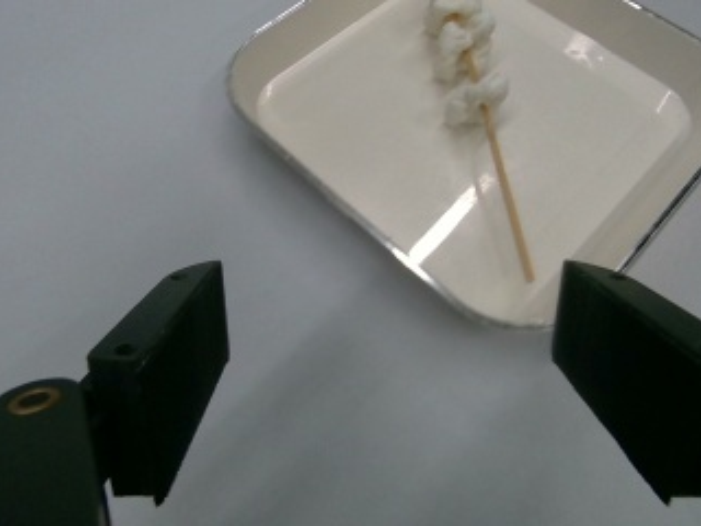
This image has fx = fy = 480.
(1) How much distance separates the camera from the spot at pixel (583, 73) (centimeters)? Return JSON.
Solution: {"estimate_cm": 19.7}
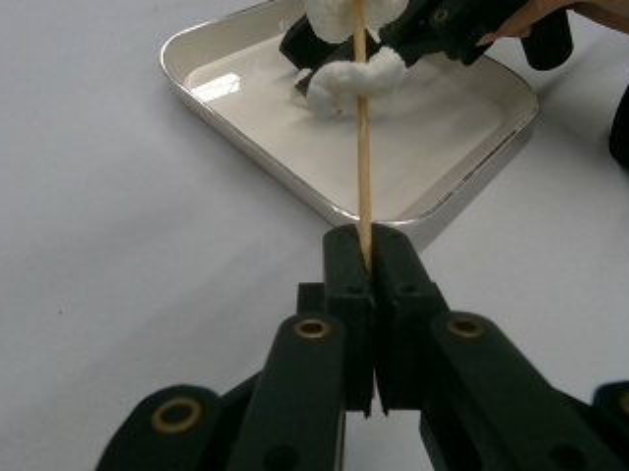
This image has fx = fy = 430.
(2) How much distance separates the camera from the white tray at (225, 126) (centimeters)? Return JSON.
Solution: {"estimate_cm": 17.4}
